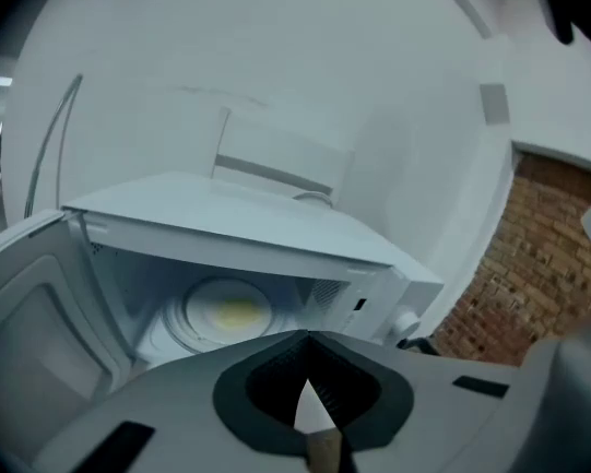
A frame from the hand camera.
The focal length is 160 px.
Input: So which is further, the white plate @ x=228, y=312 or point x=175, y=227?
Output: the white plate @ x=228, y=312
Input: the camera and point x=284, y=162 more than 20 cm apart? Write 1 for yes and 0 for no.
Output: 1
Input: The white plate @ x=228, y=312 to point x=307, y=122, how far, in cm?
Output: 46.6 cm
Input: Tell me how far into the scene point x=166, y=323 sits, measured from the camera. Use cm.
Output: 21.1 cm
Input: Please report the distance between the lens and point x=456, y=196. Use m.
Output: 0.593 m
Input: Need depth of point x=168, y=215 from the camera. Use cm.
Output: 11.5 cm
